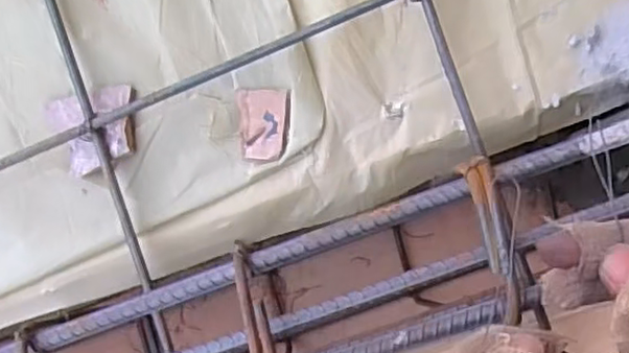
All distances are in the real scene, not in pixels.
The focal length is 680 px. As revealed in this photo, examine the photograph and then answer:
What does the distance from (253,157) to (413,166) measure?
0.107 meters

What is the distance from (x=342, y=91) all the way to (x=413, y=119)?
5.0 cm

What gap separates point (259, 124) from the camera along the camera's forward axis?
1.524 ft

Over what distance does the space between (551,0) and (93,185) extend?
0.329m

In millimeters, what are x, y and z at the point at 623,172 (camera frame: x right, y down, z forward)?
(278, -2, 613)

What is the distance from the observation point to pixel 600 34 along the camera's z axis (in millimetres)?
431

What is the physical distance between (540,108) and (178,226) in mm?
254

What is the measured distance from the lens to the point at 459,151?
1.480 ft

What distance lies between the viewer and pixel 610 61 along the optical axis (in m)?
0.431

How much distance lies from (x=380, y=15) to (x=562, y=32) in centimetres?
11.4

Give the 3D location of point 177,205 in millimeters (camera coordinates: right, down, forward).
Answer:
(-94, 21, 474)

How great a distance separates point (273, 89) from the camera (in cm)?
46.2

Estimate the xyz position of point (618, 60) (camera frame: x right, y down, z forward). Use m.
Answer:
(0.188, -0.071, 0.431)

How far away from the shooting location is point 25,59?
0.489m

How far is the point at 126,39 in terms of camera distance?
481 millimetres

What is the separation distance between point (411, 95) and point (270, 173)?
0.107m

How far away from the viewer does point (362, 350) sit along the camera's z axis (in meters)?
0.395

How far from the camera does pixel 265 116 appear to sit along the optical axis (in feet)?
1.521
